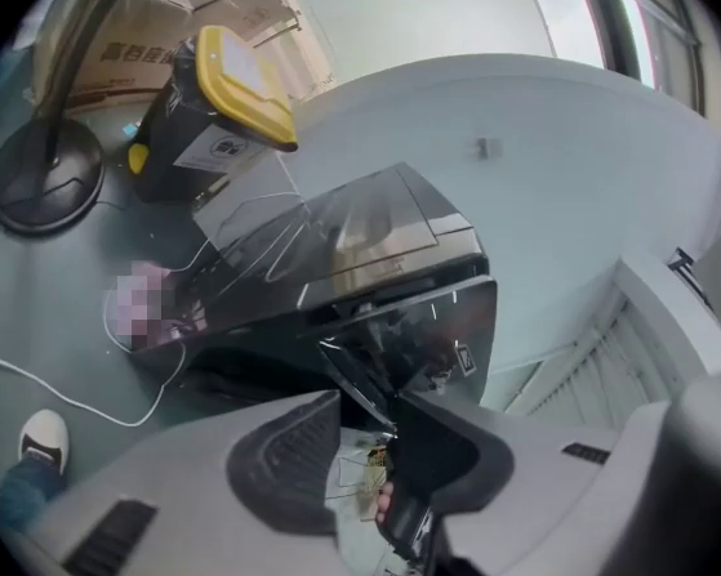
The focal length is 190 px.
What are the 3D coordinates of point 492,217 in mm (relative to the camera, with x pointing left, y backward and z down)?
(-599, -764, -334)

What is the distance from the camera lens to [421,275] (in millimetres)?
123

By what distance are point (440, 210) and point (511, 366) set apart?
2.310 meters

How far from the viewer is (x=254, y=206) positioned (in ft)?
2.070

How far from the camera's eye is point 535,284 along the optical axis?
0.967m

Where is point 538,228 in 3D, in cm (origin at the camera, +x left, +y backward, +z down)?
(-89.5, -75.3, -31.5)

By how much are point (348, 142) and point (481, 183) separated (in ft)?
1.836

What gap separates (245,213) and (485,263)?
2.567 ft

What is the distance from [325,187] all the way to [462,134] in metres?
0.576

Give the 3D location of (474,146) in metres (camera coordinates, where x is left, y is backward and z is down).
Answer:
(-0.432, -0.597, -0.559)

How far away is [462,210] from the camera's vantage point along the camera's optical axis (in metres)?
0.769

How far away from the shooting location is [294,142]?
57.3 cm

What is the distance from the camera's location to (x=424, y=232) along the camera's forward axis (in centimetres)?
14.6

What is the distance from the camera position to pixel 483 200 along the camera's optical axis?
2.377 feet

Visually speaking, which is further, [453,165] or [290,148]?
[453,165]

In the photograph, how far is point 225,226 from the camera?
0.686 metres

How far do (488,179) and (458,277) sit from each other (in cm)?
84.7

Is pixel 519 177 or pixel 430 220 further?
pixel 519 177

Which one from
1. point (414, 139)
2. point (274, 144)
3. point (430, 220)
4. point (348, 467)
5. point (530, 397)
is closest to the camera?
point (430, 220)

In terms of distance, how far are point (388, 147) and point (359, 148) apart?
11.1 cm

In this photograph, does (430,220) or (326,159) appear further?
(326,159)

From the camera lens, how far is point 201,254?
0.697 m

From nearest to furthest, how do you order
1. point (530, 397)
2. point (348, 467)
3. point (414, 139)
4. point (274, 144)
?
point (274, 144) → point (414, 139) → point (348, 467) → point (530, 397)
